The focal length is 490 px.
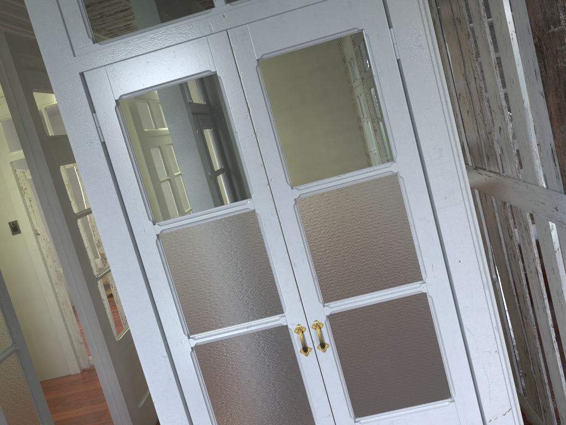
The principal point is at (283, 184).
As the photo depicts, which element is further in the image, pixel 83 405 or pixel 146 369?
pixel 83 405

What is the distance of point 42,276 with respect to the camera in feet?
15.7

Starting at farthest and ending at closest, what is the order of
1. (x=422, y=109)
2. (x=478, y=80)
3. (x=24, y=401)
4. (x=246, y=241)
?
(x=24, y=401)
(x=478, y=80)
(x=246, y=241)
(x=422, y=109)

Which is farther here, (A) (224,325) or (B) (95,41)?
(A) (224,325)

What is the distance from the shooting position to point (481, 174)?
2.29 meters

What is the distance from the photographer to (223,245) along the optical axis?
5.67ft

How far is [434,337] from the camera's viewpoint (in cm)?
173

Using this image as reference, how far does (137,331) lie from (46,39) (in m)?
1.06

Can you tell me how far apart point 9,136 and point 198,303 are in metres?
6.62

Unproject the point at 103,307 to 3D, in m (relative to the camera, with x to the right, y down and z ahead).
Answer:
(-1.19, 0.81, 3.24)

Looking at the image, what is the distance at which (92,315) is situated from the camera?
3.06 m

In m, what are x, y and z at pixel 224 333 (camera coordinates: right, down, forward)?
(-0.21, 0.53, 1.76)

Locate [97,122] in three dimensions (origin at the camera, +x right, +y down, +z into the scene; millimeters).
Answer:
(-637, -216, 1681)

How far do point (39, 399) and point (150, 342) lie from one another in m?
1.02

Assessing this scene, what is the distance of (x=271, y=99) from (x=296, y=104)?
0.09m

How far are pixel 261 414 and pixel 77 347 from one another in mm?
3755

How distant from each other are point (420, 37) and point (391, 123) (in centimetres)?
28

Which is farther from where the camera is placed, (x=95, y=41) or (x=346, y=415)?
(x=346, y=415)

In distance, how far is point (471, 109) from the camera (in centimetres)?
221

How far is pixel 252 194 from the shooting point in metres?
1.69

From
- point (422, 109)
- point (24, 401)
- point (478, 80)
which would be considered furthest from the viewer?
point (24, 401)

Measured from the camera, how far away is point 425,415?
1.75 metres

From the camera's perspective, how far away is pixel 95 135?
5.50ft
